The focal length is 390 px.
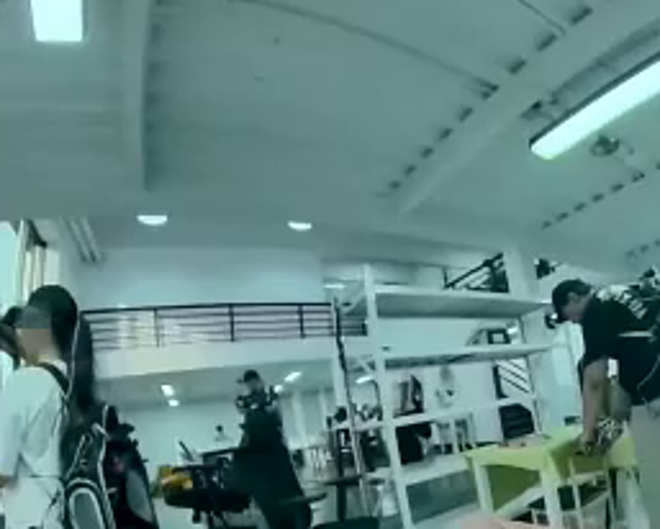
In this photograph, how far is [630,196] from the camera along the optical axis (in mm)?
3337

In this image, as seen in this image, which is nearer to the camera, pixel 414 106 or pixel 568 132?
pixel 568 132

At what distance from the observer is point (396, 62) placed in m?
2.27

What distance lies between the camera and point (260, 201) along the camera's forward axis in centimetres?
326.8

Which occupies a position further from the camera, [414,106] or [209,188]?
[209,188]

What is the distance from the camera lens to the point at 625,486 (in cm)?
165.6

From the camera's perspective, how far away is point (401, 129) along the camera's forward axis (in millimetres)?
2799

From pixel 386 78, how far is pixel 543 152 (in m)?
1.08

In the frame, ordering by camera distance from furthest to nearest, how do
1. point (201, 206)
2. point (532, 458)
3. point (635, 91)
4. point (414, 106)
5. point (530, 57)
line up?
1. point (201, 206)
2. point (414, 106)
3. point (530, 57)
4. point (635, 91)
5. point (532, 458)

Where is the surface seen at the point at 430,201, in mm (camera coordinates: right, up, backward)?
(898, 615, -3708)

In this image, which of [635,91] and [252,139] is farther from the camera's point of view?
[252,139]

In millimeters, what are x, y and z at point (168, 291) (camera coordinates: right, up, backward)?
(-3387, -440, -8702)

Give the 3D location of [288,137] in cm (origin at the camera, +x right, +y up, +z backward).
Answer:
(-29.9, 85.7, -286.7)

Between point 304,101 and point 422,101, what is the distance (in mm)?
722

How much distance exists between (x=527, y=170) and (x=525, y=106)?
113.9 cm

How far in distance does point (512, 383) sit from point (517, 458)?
4431 mm

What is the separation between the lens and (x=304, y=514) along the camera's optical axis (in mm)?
1780

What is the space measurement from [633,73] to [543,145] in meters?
0.72

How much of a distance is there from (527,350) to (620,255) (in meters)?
3.08

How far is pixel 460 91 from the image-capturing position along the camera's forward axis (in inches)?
95.50

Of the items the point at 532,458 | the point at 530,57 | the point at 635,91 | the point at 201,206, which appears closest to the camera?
the point at 532,458

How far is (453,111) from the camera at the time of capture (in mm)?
2605

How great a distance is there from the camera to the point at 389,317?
3139 millimetres
